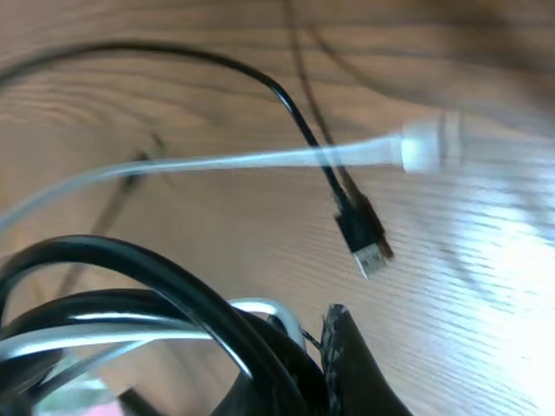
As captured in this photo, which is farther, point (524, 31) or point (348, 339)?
point (524, 31)

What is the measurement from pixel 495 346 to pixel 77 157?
433 mm

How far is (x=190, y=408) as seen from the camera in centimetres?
47.6

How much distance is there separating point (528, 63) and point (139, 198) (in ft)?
1.066

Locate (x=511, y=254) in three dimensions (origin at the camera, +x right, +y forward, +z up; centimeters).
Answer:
(9.1, 16.0, -1.8)

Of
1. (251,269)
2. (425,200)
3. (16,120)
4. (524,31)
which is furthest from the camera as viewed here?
(16,120)

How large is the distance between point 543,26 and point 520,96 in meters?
0.023

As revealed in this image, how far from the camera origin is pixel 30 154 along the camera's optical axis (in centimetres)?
58.2

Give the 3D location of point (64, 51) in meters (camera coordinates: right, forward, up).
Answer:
(-0.195, 0.392, 0.144)

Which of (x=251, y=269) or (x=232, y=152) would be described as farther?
(x=251, y=269)

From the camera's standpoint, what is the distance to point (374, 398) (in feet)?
0.198

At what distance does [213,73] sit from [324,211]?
0.350 ft

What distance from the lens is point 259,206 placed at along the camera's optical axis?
263 mm

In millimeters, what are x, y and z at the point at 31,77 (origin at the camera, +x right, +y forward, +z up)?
(-273, 478, 146)

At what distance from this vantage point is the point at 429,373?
0.210 m

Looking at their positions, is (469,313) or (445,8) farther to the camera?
(469,313)

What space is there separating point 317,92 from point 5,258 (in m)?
0.825

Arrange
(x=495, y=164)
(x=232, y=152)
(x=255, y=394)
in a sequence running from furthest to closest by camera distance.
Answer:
(x=232, y=152), (x=495, y=164), (x=255, y=394)

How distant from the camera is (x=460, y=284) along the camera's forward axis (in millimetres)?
180

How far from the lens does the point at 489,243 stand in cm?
16.5

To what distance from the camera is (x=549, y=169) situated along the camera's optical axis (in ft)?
0.461

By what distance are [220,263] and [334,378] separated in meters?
0.257

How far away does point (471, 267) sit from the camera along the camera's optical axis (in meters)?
0.174
